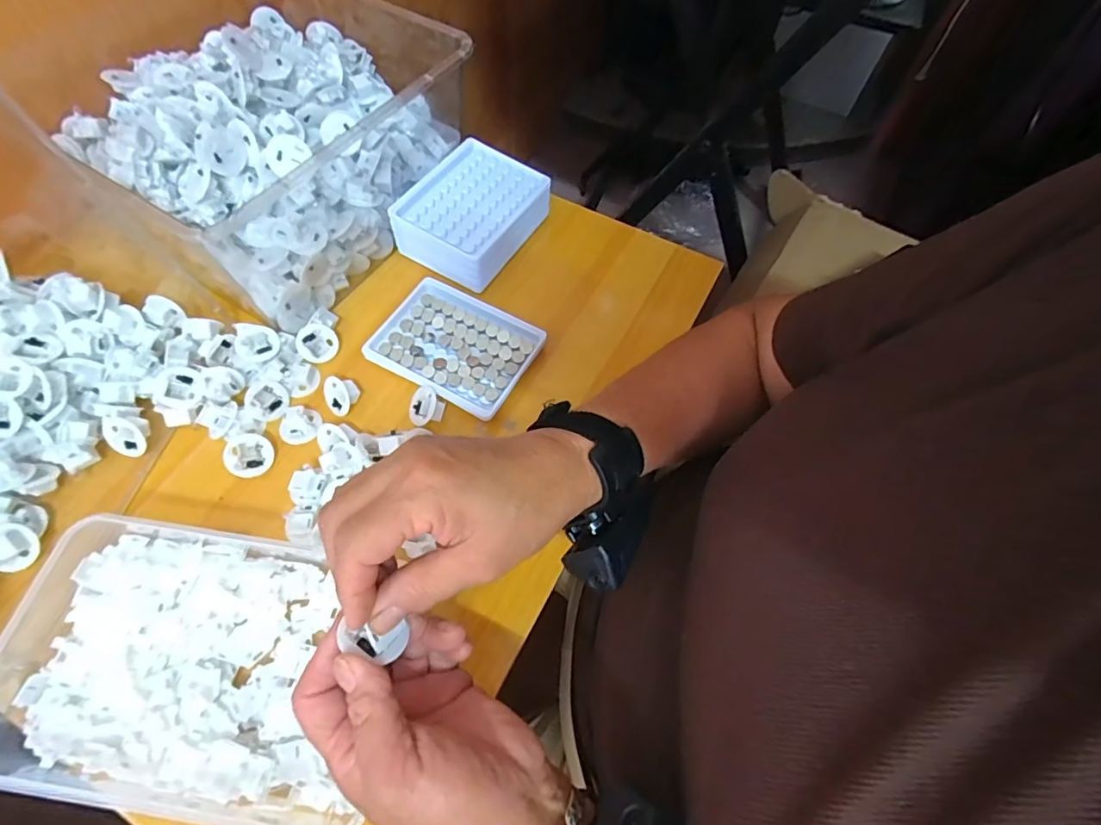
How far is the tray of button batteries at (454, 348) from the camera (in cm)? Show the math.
Edge pixels: (393, 311), (519, 378)
True span ≈ 12.4 cm
Apparent span = sqrt((519 - 393)^2 + (378 - 311)^2) = 143 px
Focal length ≈ 510 px
Distance from the camera = focal length * true span / apparent span = 510 * 12.4 / 143 = 44.2 cm
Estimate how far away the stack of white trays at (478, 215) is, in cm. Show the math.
Edge pixels: (516, 160), (423, 266)
True span ≈ 13.7 cm
Apparent span = sqrt((516 - 423)^2 + (266 - 160)^2) = 141 px
Distance from the camera = focal length * true span / apparent span = 510 * 13.7 / 141 = 49.6 cm
